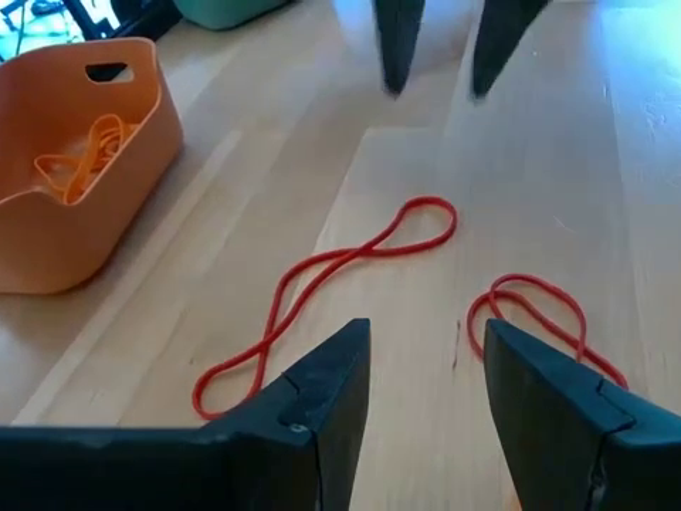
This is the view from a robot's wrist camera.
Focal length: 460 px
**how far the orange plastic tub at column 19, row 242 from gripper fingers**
18.1 centimeters from the fingertips.

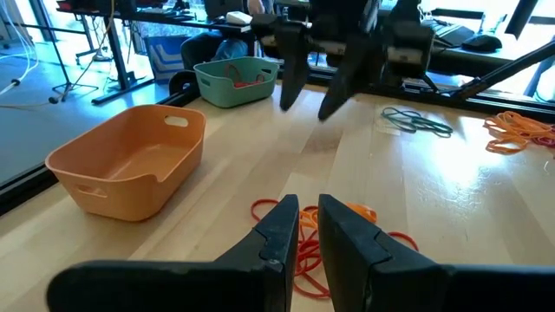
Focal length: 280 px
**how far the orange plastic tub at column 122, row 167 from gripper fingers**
30.1 centimeters from the fingertips.

